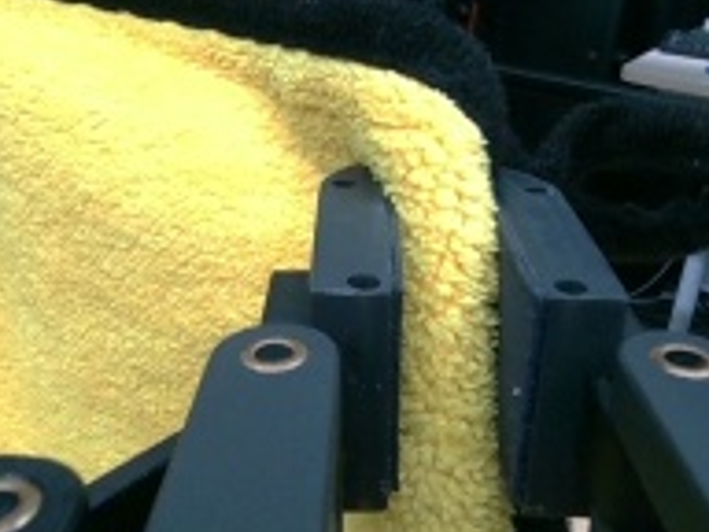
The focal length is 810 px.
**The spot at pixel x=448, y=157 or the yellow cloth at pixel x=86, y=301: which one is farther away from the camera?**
The yellow cloth at pixel x=86, y=301

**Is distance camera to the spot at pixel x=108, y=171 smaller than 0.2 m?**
Yes

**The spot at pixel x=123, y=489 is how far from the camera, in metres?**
0.065 m

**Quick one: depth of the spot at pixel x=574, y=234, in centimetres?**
8.7 cm

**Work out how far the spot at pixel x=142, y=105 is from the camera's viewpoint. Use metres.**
0.129 m

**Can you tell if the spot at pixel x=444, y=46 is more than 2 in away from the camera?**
Yes

